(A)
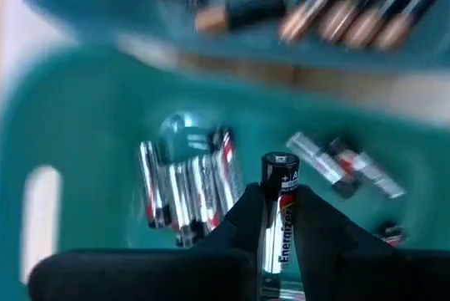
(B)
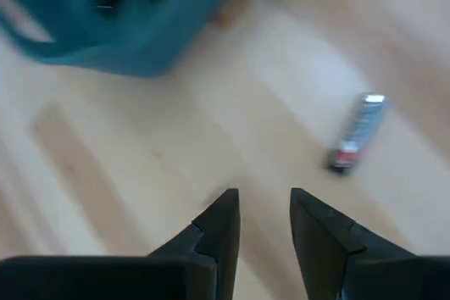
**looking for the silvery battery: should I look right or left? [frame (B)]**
right

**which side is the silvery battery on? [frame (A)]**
left

